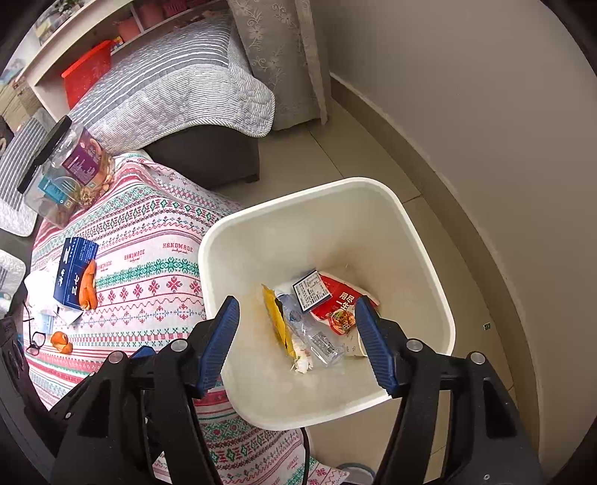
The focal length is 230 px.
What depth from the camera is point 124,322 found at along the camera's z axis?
8.13 inches

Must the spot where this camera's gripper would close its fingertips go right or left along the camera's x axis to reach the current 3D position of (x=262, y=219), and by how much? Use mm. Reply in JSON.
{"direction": "left", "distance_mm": 41}

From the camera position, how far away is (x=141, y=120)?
290 mm

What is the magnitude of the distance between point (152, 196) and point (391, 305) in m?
0.375

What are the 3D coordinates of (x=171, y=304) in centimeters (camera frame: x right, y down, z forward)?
(-13.4, 6.4, 21.0)

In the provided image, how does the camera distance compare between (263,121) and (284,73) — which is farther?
(284,73)

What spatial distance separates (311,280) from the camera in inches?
16.42

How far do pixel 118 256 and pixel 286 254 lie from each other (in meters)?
0.248

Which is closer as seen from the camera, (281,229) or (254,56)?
(281,229)

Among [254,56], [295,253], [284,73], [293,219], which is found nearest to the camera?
[293,219]

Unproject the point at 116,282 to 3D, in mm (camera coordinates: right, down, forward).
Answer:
(-236, 50, 227)

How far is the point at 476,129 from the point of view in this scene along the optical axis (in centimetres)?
27.7

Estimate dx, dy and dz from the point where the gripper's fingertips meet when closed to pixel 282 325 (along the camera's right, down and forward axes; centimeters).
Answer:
(-2.7, 9.3, 21.6)

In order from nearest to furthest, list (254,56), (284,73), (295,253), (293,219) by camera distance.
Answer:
1. (293,219)
2. (295,253)
3. (254,56)
4. (284,73)

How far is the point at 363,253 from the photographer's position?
13.15 inches

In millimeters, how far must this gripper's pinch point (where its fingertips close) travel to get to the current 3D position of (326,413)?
117

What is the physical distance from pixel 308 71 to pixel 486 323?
73.9cm

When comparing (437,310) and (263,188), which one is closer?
(437,310)

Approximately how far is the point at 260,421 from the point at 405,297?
214 millimetres

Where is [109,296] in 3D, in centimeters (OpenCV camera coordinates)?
(-25.2, 7.0, 22.2)

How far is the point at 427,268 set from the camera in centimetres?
19.6

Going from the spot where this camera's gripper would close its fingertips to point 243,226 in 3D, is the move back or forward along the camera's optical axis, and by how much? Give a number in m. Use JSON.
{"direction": "forward", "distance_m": 0.121}

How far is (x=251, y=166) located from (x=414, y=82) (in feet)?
1.410

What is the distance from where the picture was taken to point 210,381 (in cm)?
6.9

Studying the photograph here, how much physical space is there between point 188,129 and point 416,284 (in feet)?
1.430

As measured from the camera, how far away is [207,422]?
0.160 metres

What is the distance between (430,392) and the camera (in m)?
0.050
